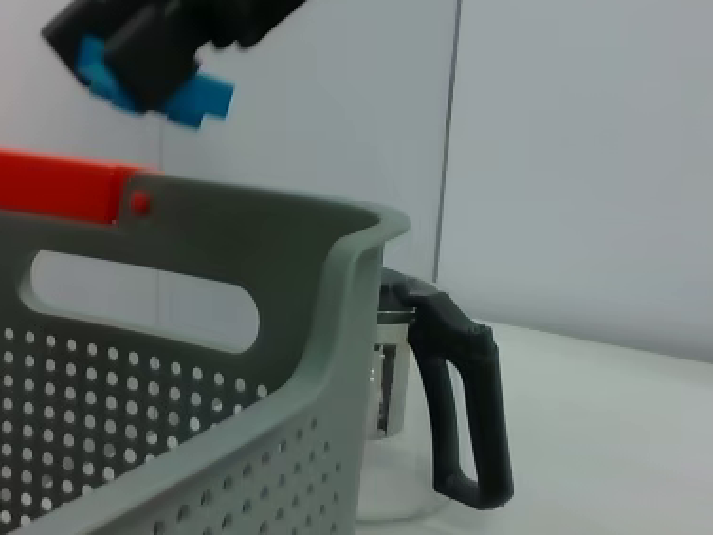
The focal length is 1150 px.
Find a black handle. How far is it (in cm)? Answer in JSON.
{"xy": [444, 338], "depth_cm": 55.7}
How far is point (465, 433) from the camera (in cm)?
63.2
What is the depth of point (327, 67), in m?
0.806
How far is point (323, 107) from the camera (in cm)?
81.1
